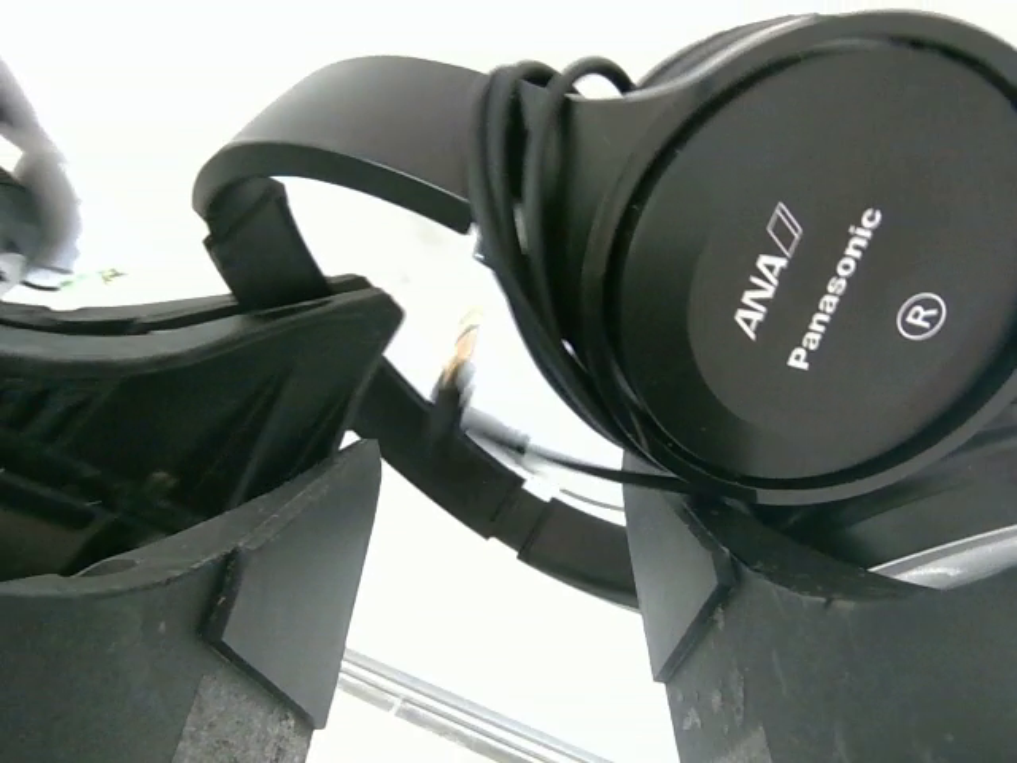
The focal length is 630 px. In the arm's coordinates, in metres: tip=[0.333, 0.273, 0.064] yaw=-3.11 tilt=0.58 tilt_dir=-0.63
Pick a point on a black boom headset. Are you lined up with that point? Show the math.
Black boom headset: pixel (811, 364)
Going straight down, the gripper lands at: (582, 363)
Gap right in the picture: about 0.061 m
Gap up in the picture: about 0.047 m
Picture right, in the arm's axes = (cos(yaw), sin(yaw)) = (cos(-3.11), sin(-3.11)) = (-1.000, -0.032)
Picture up, in the arm's axes = (-sin(yaw), cos(yaw)) = (0.032, -1.000)
Move = gap right * picture right + gap up * picture up = 0.061 * (-1.000, -0.032) + 0.047 * (0.032, -1.000) = (-0.059, -0.049) m
Goal = tip + move = (0.333, 0.273) + (-0.059, -0.049) = (0.274, 0.224) m
Distance to move = sqrt((-0.059)^2 + (-0.049)^2) = 0.077 m
Lined up (within 0.02 m)? 0.077 >= 0.02, so no
